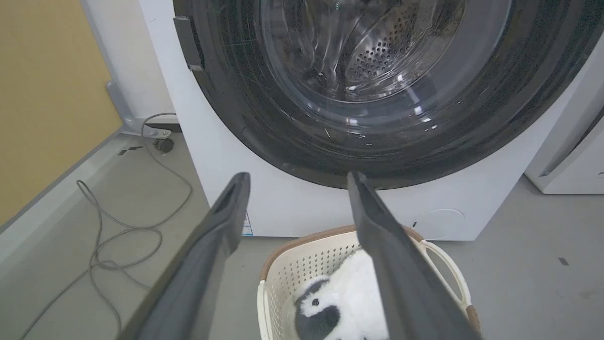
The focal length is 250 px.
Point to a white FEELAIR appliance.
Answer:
[589,140]

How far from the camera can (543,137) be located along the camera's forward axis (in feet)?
1.25

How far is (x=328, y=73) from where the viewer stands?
385 millimetres

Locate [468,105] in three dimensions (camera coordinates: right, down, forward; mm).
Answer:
(231, -89, 334)

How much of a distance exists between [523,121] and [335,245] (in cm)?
35.3

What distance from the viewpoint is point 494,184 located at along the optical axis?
455 millimetres

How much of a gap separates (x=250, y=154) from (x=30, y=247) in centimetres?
71.7

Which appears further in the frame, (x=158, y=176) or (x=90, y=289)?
(x=158, y=176)

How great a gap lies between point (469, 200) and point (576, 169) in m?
0.44

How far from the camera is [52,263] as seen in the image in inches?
23.47

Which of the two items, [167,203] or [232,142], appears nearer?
[232,142]

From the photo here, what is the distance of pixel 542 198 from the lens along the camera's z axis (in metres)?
0.70

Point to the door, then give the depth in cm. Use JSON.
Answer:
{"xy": [246, 104], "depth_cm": 34.6}

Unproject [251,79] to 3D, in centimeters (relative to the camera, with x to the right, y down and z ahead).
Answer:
(-7.0, -12.3, 33.4)

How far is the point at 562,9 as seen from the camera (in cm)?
24.1

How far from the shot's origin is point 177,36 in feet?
1.02

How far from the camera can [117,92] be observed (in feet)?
2.94

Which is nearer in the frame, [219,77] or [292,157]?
[219,77]

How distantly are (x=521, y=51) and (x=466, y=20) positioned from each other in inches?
3.30
